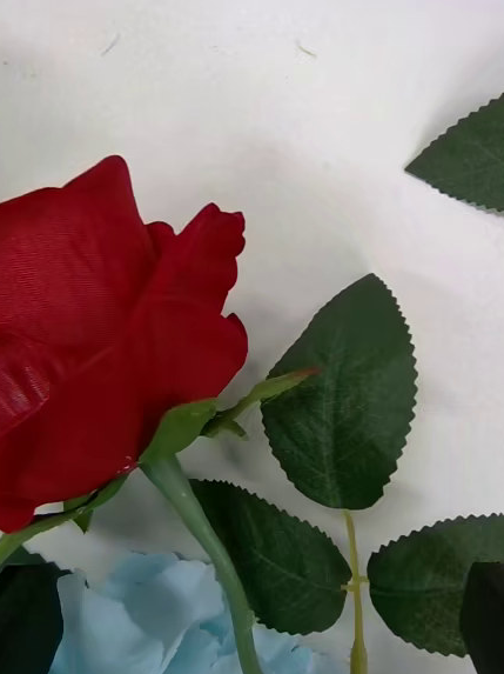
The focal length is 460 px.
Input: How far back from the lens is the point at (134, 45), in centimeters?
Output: 14.8 cm
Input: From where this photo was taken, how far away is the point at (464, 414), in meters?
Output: 0.152 m
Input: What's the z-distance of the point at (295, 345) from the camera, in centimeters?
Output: 15.0 cm
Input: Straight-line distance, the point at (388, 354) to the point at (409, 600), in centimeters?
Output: 8.3 cm
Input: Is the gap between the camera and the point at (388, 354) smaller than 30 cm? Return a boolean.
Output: true
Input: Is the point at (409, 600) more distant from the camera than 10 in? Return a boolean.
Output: false
